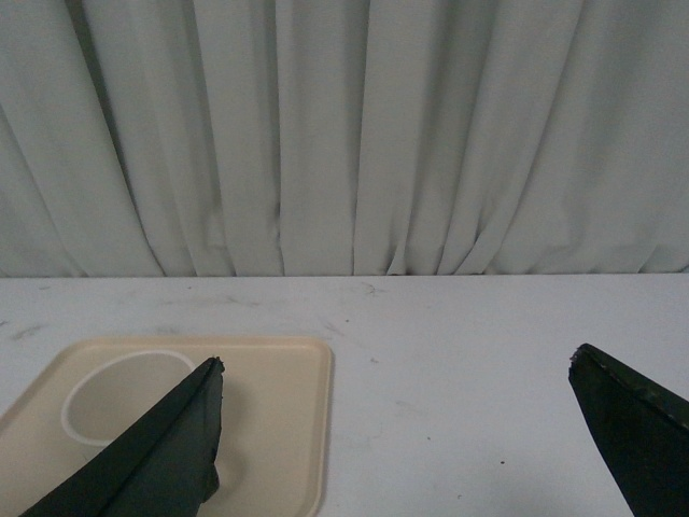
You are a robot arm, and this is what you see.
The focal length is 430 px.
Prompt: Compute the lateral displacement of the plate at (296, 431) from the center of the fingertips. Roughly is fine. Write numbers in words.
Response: two inches to the left

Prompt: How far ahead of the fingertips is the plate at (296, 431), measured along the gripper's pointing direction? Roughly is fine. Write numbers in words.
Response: eight inches

